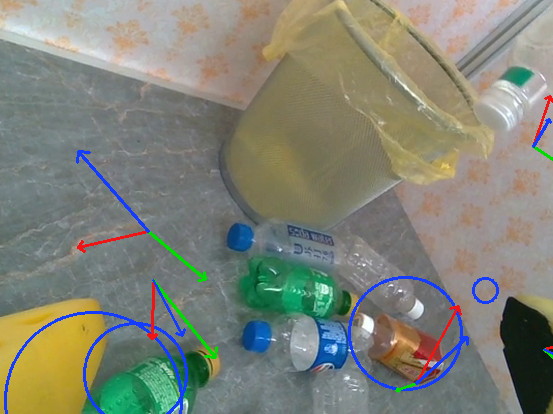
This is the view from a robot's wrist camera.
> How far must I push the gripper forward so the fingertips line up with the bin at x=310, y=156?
14.5 inches
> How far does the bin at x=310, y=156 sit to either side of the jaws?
0.5 inches right
